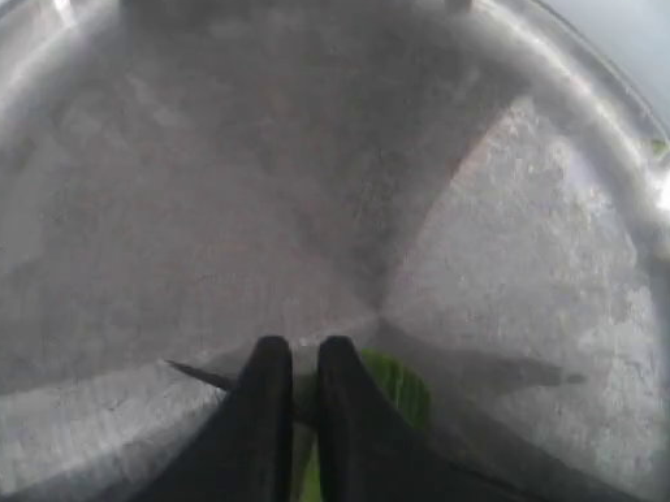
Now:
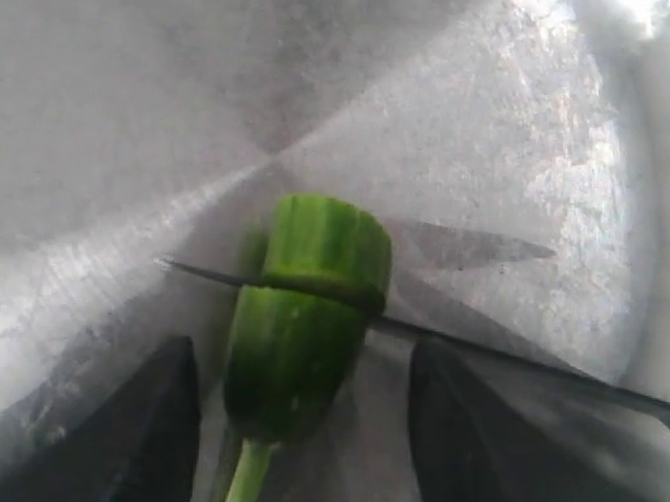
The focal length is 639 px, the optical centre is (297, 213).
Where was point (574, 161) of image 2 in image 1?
[616, 320]
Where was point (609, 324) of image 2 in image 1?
[650, 461]
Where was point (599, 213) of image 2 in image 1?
[639, 365]
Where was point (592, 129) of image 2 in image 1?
[630, 293]
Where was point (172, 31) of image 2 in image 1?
[308, 214]
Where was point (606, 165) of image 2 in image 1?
[644, 325]
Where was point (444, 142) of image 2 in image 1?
[510, 302]
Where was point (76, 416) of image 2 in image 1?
on the gripper
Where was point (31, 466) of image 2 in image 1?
on the gripper
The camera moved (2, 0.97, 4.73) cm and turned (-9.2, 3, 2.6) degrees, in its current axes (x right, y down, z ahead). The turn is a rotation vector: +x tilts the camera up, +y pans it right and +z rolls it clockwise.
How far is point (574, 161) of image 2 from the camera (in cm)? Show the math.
Match in image 1: (616, 320)
Lens distortion: small
Without the rotation = (616, 320) rotated by (9.2, -3, -2.6) degrees = (574, 202)
Parallax in y = 202 − 161 = 41 px
Pixels from centre = 202 − 213 = -11 px
Depth = (focal length × move down − pixels from centre × move ahead) / parallax = (639 × 0.97 − (-11) × 4.73) / 41 = (619.83 − (-52.03)) / 41 = 671.86 / 41 = 16.4 cm
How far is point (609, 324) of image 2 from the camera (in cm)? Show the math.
Match in image 1: (650, 461)
Lens distortion: small
Without the rotation = (650, 461) rotated by (9.2, -3, -2.6) degrees = (601, 330)
Parallax in x = 601 − 609 = -8 px, too small to triangulate
Estimated depth ≈ 15.7 cm
